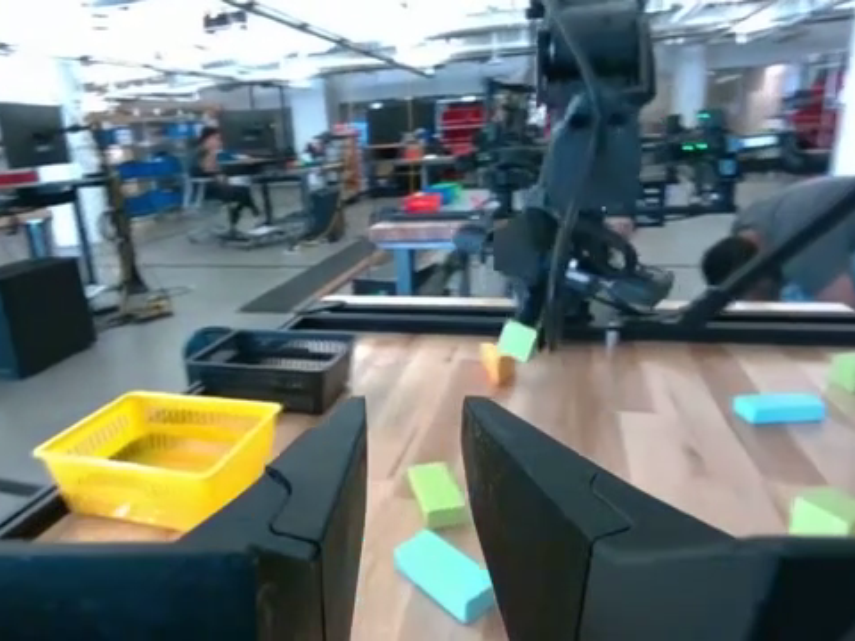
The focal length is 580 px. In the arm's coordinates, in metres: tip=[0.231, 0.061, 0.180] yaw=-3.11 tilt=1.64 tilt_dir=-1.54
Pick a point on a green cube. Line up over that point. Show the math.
Green cube: at (830, 513)
Where the gripper would land: below the image
Gap right in the image ~ 0.252 m
Gap up in the image ~ 0.196 m
Image right, in the arm's axes = (cos(yaw), sin(yaw)) = (cos(-3.11), sin(-3.11)) = (-1.000, -0.032)
Image up, in the arm's axes = (-sin(yaw), cos(yaw)) = (0.032, -1.000)
Move = gap right * image right + gap up * image up = 0.252 * (-1.000, -0.032) + 0.196 * (0.032, -1.000) = (-0.246, -0.204) m
New position = tip + move = (0.231, 0.061) + (-0.246, -0.204) = (-0.015, -0.143) m
Distance to move = sqrt((-0.246)**2 + (-0.204)**2) = 0.320 m
Lined up before the move (within 0.02 m)? 0.320 >= 0.02, so no
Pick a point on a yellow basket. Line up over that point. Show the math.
Yellow basket: at (164, 454)
Where the gripper would land: below the image
Gap right in the image ~ -0.205 m
Gap up in the image ~ 0.353 m
Image right, in the arm's axes = (cos(yaw), sin(yaw)) = (cos(-3.11), sin(-3.11)) = (-1.000, -0.032)
Image up, in the arm's axes = (-sin(yaw), cos(yaw)) = (0.032, -1.000)
Move = gap right * image right + gap up * image up = -0.205 * (-1.000, -0.032) + 0.353 * (0.032, -1.000) = (0.216, -0.346) m
New position = tip + move = (0.231, 0.061) + (0.216, -0.346) = (0.447, -0.285) m
Distance to move = sqrt(0.216**2 + (-0.346)**2) = 0.408 m
Lined up before the move (within 0.02 m)? 0.408 >= 0.02, so no
